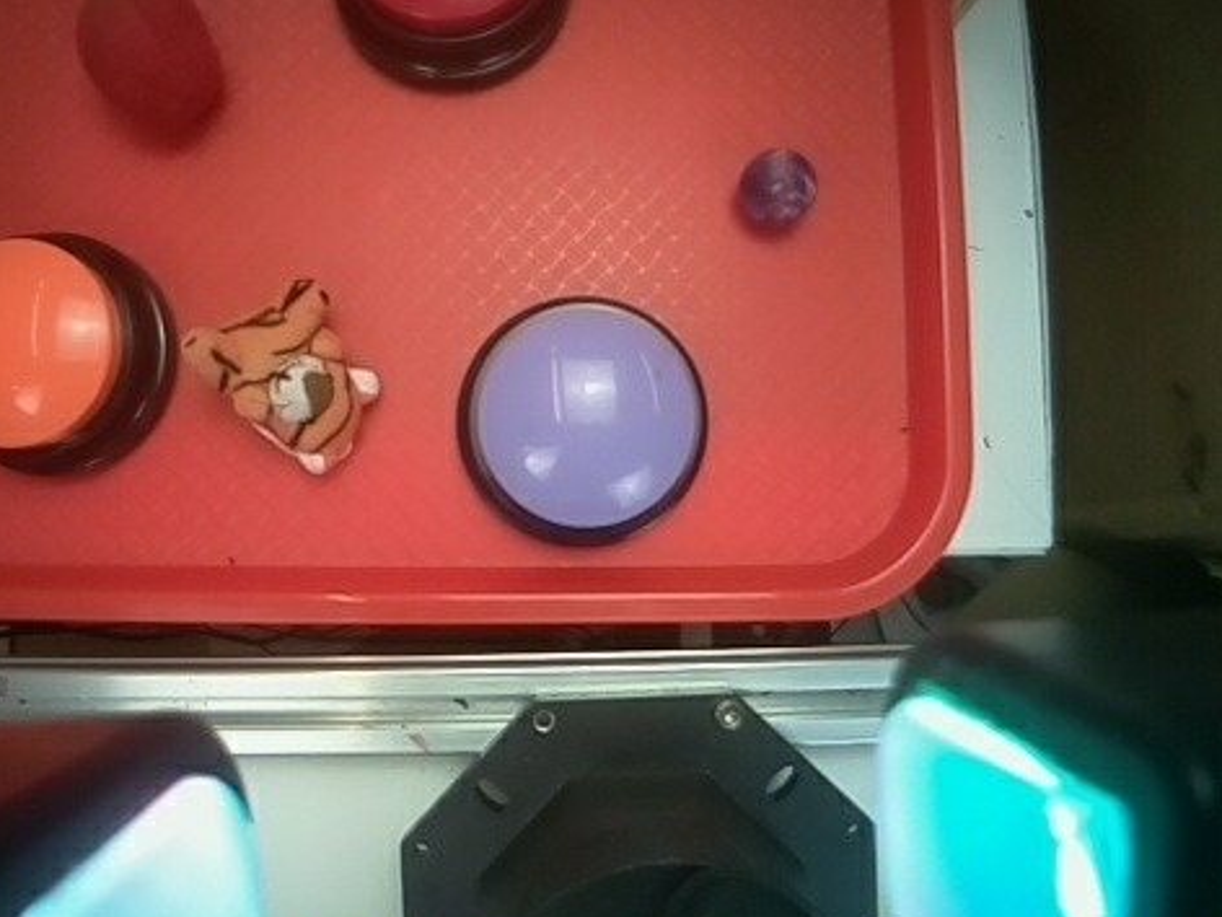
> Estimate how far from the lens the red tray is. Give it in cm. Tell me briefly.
Around 31.2 cm.
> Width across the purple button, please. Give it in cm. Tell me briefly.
About 8.0 cm across.
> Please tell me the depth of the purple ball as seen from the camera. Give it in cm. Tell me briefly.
29.4 cm.
